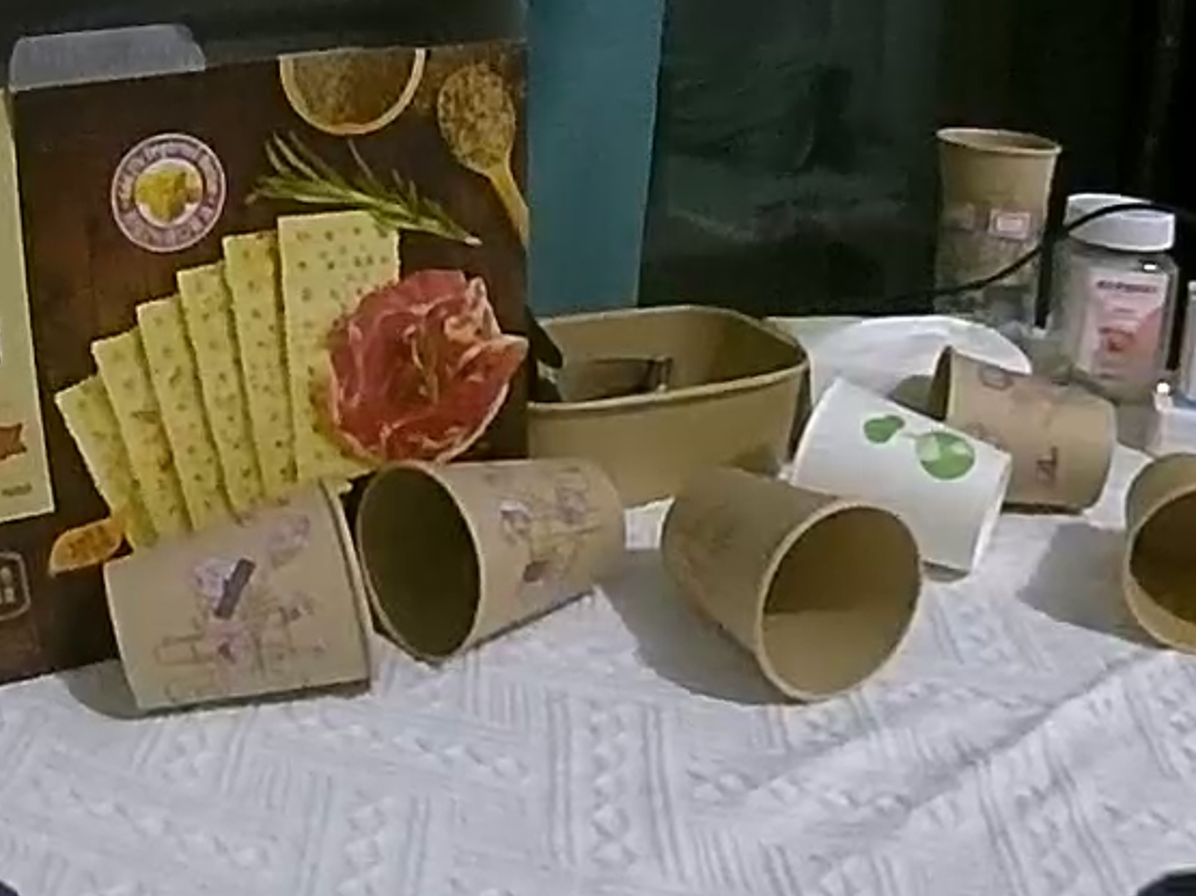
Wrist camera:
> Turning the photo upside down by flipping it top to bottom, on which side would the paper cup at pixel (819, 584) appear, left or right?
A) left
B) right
B) right
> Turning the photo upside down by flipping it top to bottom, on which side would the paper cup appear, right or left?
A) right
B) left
A) right
